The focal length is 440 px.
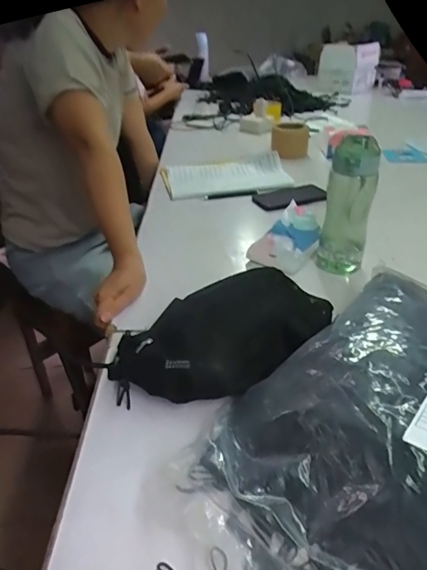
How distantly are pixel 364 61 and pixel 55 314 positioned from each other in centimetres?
179.7

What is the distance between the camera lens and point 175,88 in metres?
1.74

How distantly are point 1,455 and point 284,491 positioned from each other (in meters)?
0.97

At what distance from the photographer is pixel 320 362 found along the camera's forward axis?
414mm

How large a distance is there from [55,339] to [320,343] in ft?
3.85

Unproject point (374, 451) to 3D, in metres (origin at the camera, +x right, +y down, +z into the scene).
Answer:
(0.115, 0.119, 0.311)

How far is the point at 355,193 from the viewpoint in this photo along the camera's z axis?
2.228 ft

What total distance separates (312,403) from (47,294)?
29.71 inches

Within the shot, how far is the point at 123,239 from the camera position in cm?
66.5

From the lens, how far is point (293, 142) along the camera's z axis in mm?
1194

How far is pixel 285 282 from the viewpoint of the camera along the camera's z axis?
0.56m

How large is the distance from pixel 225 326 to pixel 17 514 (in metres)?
0.85

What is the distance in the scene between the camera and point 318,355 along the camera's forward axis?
1.396 ft

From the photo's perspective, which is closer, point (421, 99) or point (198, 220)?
point (198, 220)

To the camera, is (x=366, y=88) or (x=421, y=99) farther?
(x=366, y=88)

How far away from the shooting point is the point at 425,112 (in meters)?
1.96

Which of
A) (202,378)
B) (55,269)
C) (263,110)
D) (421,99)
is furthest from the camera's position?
(421,99)

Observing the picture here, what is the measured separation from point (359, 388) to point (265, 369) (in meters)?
0.12

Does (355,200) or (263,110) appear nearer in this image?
(355,200)

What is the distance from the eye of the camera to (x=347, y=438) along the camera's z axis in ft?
1.09

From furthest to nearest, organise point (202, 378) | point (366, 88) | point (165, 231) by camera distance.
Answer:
point (366, 88)
point (165, 231)
point (202, 378)

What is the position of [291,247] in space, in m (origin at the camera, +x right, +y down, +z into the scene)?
(0.124, -0.059, 0.693)

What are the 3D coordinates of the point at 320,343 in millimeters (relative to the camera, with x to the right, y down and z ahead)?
(109, 60, 446)
